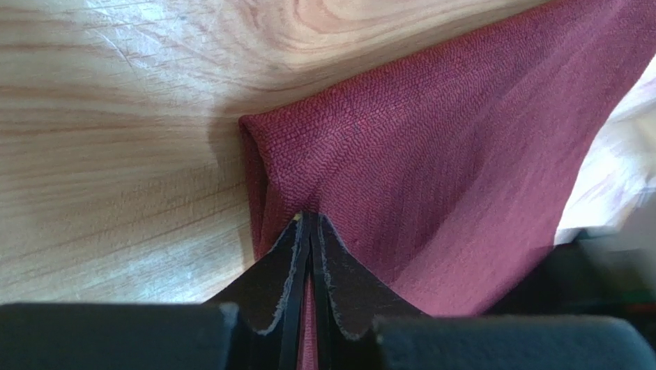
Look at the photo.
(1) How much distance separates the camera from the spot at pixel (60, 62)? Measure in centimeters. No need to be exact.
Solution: Around 8 cm.
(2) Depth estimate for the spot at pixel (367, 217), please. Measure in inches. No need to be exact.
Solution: It's 7 in away.
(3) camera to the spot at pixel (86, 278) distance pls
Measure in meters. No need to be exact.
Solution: I'd estimate 0.11 m.
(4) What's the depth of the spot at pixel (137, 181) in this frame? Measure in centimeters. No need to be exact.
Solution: Depth: 11 cm.
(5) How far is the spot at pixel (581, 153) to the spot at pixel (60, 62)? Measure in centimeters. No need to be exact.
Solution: Somewhere around 32 cm.
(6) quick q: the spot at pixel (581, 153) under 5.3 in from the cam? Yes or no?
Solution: No
